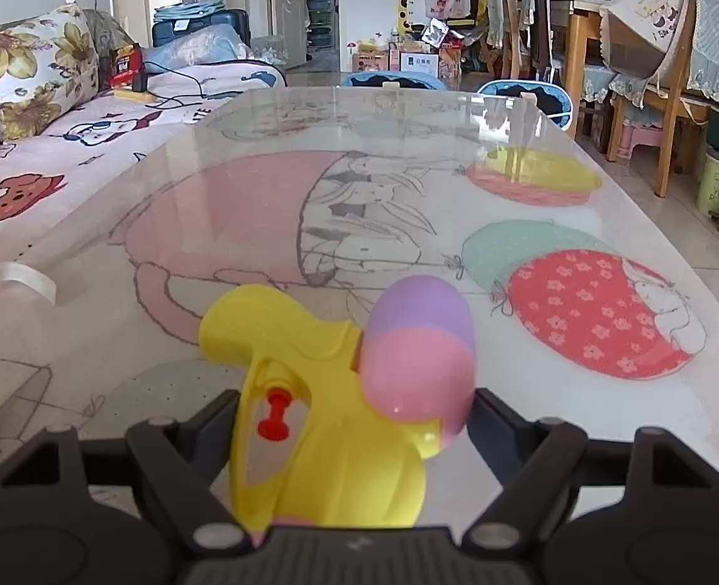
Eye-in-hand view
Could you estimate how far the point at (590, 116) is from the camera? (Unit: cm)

It's 193.3 centimeters away.

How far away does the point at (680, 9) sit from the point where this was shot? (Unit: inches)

About 42.5 inches from the camera.

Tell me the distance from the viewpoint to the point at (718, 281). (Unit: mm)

1025 millimeters, roughly.

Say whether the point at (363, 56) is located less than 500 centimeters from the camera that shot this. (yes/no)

yes

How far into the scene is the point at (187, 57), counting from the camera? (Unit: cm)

Estimated at 144.0 centimeters.

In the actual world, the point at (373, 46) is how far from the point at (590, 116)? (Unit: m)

roughly 2.018 meters

